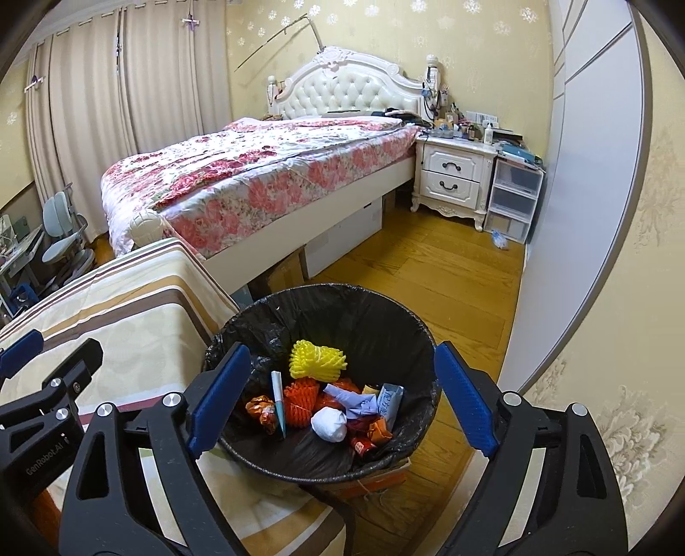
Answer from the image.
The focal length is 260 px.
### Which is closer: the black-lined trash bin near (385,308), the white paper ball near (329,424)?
the white paper ball

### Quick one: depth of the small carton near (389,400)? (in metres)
0.304 metres

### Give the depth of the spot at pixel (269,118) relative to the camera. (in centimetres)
244.2 centimetres

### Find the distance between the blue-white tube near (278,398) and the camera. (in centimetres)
30.4 centimetres

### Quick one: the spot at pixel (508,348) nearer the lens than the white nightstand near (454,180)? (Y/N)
Y

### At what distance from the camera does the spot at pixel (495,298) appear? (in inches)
43.6 inches

